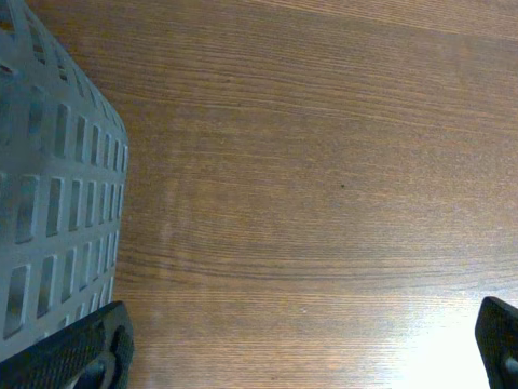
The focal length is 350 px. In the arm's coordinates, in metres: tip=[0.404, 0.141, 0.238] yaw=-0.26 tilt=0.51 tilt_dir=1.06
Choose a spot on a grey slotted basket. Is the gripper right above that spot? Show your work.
Grey slotted basket: pixel (44, 139)
Where the gripper would land: (270, 239)
Offset right in the image ≈ -0.103 m
Offset up in the image ≈ 0.058 m
Image right, in the arm's axes = (cos(yaw), sin(yaw)) = (cos(-0.26), sin(-0.26)) = (0.966, -0.257)
Image up, in the arm's axes = (-sin(yaw), cos(yaw)) = (0.257, 0.966)
Move = offset right · image right + offset up · image up = -0.103 · (0.966, -0.257) + 0.058 · (0.257, 0.966) = (-0.085, 0.082) m
Goal = tip + move = (0.404, 0.141) + (-0.085, 0.082) = (0.319, 0.223) m
Distance to move = √((-0.085)² + 0.082²) = 0.118 m
Lined up (within 0.02 m)? 0.118 ≥ 0.02, so no
